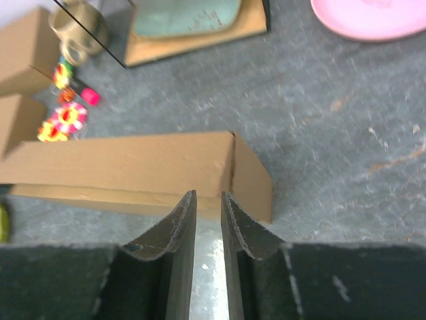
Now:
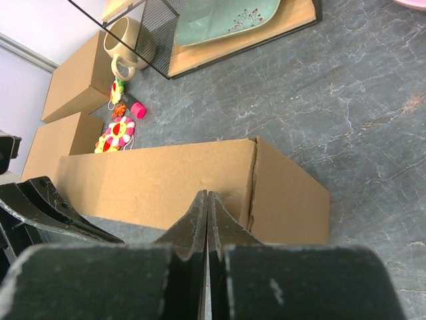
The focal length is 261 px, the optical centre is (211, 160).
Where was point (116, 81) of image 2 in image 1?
[62, 65]
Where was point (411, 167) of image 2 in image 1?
[335, 152]
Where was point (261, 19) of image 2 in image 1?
[220, 23]
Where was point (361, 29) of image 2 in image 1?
[301, 44]
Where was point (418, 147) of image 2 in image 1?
[340, 137]
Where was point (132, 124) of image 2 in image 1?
[83, 110]
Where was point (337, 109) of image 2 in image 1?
[283, 106]
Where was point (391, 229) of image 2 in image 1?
[322, 198]
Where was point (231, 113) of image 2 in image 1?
[192, 105]
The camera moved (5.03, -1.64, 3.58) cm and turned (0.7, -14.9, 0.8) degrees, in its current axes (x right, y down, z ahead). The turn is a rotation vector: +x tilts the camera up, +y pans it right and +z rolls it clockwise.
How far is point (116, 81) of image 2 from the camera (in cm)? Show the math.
Match in image 1: (62, 65)
Lens distortion: small
Without the rotation = (62, 65) rotated by (-0.7, 14.9, -0.8) degrees = (141, 79)
Disparity in x = 141 - 116 = 25 px
Pixels from centre = 141 - 211 = -70 px
Depth = (focal length * move right - pixels from centre * move ahead) / disparity = (261 * 5.03 - (-70) * 3.58) / 25 = (1312.83 - (-250.6)) / 25 = 1563.43 / 25 = 62.5 cm
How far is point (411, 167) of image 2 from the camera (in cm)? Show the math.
Match in image 1: (335, 152)
Lens distortion: small
Without the rotation = (335, 152) rotated by (-0.7, 14.9, -0.8) degrees = (432, 151)
Disparity in x = 432 - 411 = 21 px
Pixels from centre = 432 - 211 = 221 px
Depth = (focal length * move right - pixels from centre * move ahead) / disparity = (261 * 5.03 - 221 * 3.58) / 21 = (1312.83 - 791.18) / 21 = 521.65 / 21 = 24.8 cm
